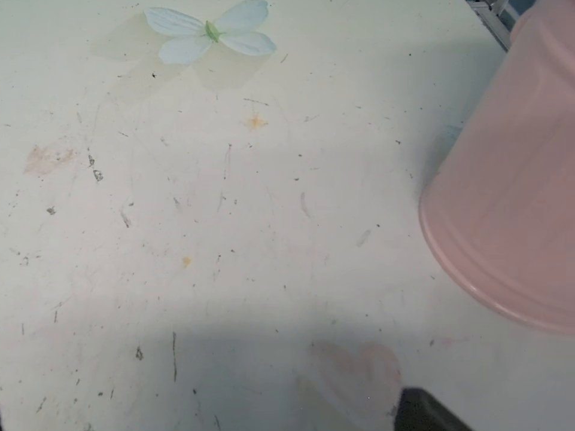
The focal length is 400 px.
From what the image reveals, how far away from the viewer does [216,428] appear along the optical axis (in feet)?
0.523

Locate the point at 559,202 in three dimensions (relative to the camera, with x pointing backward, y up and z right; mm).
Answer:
(-163, 6, 88)

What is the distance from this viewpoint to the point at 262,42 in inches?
12.30

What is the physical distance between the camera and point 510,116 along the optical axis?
16.7 centimetres

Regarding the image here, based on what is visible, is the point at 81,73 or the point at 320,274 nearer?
the point at 320,274

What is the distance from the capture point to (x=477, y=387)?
18.8cm

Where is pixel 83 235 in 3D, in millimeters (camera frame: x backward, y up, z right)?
(-195, -11, -107)

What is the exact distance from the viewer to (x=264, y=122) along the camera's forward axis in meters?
0.261

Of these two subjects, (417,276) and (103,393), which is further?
(417,276)

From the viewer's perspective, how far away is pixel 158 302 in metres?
0.183

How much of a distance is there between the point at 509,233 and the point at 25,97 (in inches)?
11.26

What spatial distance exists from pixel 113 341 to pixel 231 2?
0.288 metres

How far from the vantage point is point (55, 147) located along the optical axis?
0.739 feet

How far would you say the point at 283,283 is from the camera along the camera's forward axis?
199 millimetres

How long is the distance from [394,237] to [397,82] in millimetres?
124

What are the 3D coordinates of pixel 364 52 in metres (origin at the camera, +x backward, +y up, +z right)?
(-0.317, 0.114, 0.054)

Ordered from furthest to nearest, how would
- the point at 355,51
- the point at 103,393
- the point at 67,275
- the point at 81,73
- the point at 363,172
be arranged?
1. the point at 355,51
2. the point at 81,73
3. the point at 363,172
4. the point at 67,275
5. the point at 103,393

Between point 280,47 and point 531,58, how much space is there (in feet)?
0.624

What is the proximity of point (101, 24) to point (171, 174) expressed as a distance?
0.582ft

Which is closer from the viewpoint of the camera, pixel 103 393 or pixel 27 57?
pixel 103 393

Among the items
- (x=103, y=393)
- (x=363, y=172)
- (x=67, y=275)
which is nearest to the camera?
(x=103, y=393)

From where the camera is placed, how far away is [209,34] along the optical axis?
1.021ft

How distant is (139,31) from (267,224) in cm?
20.3
